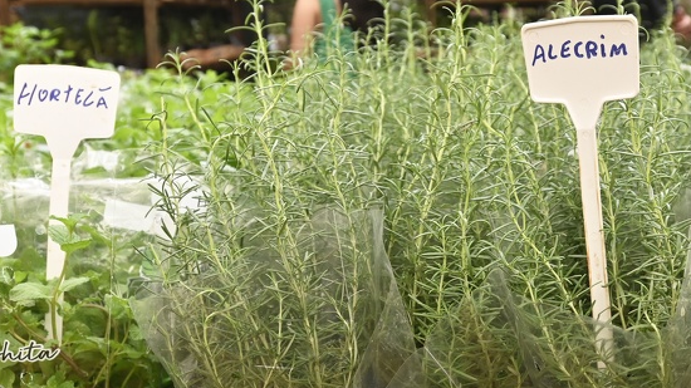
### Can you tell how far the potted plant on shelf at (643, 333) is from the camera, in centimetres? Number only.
65.8

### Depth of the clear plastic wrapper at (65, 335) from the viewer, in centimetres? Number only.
70.3

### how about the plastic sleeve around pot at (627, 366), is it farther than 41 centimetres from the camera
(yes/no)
Yes

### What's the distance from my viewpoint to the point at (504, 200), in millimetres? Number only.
687

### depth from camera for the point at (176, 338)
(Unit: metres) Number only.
0.673

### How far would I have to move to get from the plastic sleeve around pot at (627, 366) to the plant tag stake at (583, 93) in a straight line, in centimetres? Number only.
19.1

